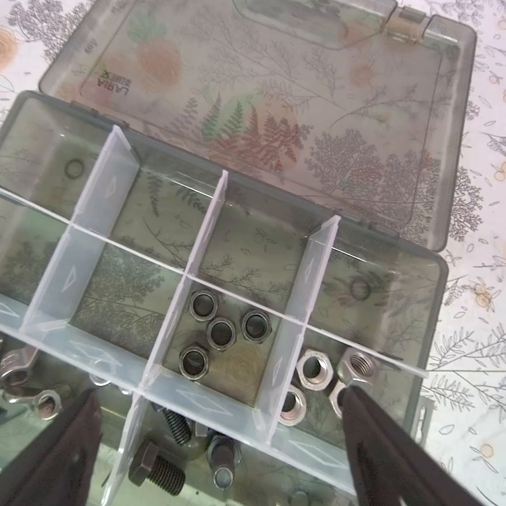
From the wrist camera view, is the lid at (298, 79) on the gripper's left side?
No
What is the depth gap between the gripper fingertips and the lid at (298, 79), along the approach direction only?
227 mm
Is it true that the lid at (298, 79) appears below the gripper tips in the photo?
No
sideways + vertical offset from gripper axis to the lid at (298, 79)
65 mm right, then 87 mm up
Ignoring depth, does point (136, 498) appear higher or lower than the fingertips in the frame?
Lower
